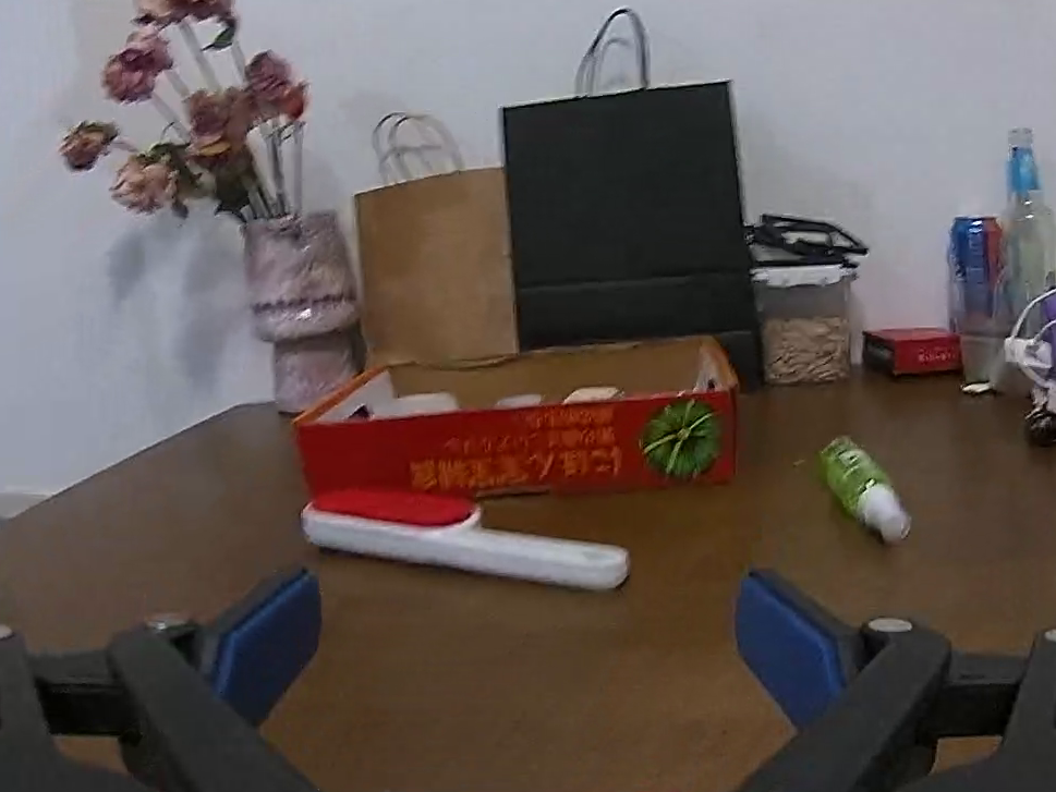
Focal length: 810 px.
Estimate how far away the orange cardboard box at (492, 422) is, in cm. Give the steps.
True size ≈ 32.3 cm
Endpoints: (296, 435), (736, 408)
Size in pixels = √((736 - 296)² + (435 - 408)²) = 441 px
Depth = focal length × true size / size in pixels = 810 × 32.3 / 441 = 59.3 cm
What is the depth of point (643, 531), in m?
0.502
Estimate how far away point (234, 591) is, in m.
0.473
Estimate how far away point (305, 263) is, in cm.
91.4
